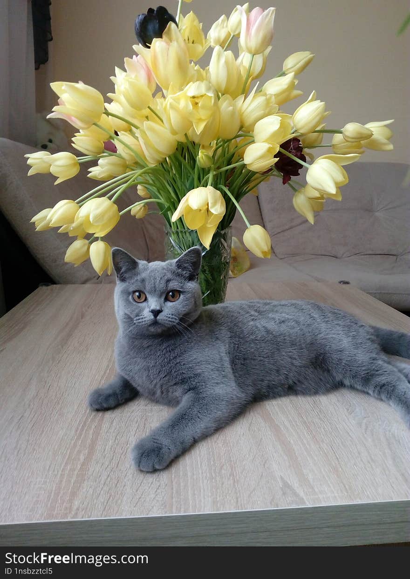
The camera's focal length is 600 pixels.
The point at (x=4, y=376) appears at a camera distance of 80.4cm.
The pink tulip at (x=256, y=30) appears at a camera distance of 72.1cm.
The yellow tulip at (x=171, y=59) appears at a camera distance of 70.4cm.
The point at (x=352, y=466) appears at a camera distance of 62.3cm.
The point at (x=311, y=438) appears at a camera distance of 67.0cm.
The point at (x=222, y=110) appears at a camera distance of 71.7cm.
